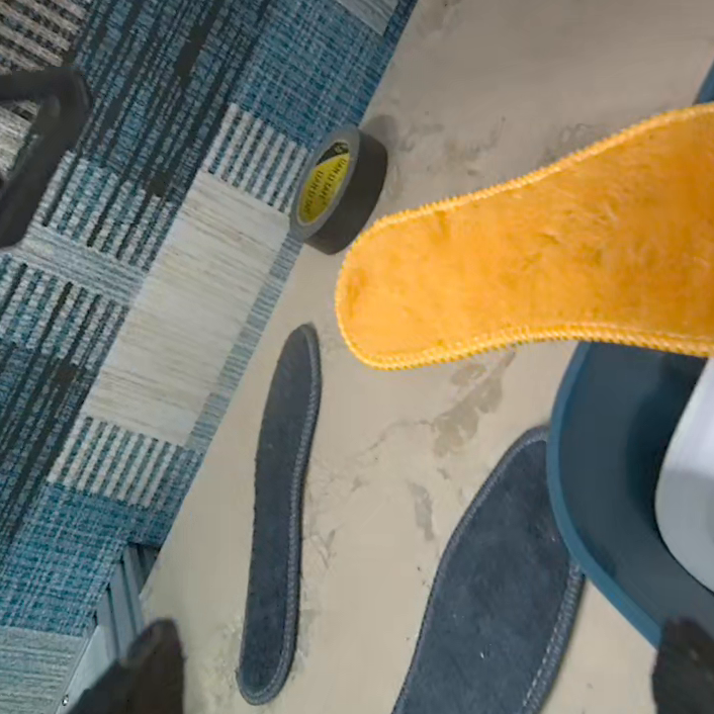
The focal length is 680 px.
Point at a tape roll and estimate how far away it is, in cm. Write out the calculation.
Location: (340, 189)
Edges: (313, 249), (367, 133)
Apparent size = sqrt((367 - 313)**2 + (249 - 133)**2) = 128 px
Actual size ~ 10.1 cm
Depth = focal length * actual size / apparent size = 680 * 10.1 / 128 = 53.7 cm
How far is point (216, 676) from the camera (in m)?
0.481
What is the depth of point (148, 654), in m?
0.083
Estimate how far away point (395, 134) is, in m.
0.590
